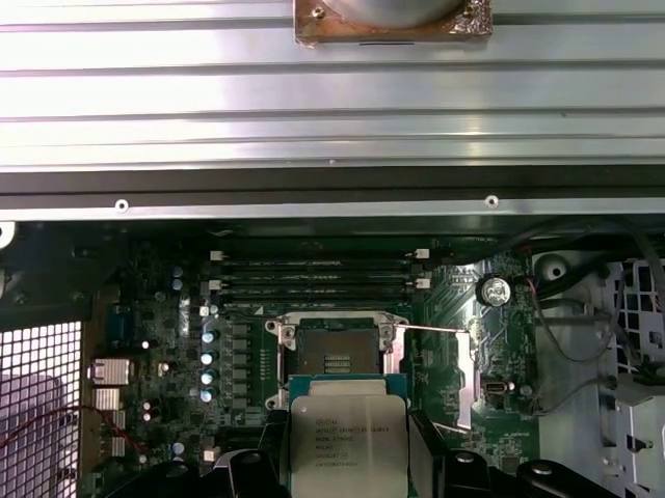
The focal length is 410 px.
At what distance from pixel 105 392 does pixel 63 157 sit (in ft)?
0.64

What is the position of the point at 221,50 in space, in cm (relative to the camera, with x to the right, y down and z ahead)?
(-9.1, -16.7, 33.4)

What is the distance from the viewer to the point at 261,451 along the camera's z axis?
0.352 feet

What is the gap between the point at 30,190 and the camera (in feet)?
0.50

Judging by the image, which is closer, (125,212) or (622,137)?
(125,212)

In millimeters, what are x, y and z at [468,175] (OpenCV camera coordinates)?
(50, -29, 151)

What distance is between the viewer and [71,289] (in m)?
0.22

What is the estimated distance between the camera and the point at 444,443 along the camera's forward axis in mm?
116

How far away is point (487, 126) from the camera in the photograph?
32.8 cm

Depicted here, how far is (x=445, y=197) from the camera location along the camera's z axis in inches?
5.97

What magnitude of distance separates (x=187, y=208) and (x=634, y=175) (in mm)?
166

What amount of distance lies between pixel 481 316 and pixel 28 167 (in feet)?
1.23

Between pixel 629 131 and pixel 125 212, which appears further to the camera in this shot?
pixel 629 131

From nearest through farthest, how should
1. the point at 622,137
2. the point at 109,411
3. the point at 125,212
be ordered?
the point at 125,212 < the point at 109,411 < the point at 622,137

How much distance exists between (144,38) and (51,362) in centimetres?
26.0

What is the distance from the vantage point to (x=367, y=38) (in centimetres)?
32.8

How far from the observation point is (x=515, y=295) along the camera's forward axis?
29.7 cm

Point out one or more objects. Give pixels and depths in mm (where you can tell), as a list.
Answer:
- cpu (348, 441): 144 mm
- thin wire locking lever (433, 329)
